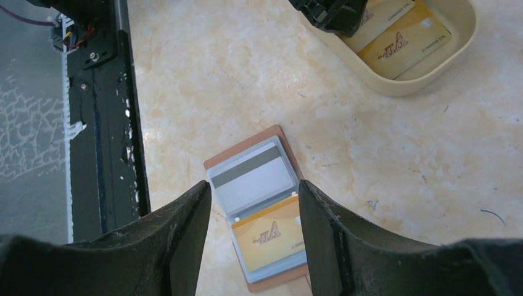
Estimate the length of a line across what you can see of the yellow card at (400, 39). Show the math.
Physical size: about 4.6 cm
Endpoints: (389, 27), (419, 60)
Size in pixels = sqrt((419 - 389)^2 + (60 - 27)^2) = 45 px
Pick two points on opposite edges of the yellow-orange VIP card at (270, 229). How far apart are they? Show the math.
Physical size: about 5.3 cm
Endpoints: (262, 209), (283, 258)
Size in pixels = sqrt((283 - 262)^2 + (258 - 209)^2) = 53 px
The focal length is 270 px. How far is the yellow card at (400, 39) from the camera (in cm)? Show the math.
Distance from the camera = focal length * physical size / size in pixels = 270 * 4.6 / 45 = 27.6 cm
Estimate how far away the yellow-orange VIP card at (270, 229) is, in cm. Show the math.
Distance from the camera = focal length * physical size / size in pixels = 270 * 5.3 / 53 = 27.0 cm
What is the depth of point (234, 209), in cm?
29.8
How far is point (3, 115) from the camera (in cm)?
47.6
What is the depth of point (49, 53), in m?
0.467
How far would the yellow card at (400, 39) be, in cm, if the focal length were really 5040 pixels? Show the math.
Distance from the camera = focal length * physical size / size in pixels = 5040 * 4.6 / 45 = 515.2 cm
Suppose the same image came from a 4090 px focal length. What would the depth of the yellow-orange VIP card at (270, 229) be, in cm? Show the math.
Distance from the camera = focal length * physical size / size in pixels = 4090 * 5.3 / 53 = 409.0 cm
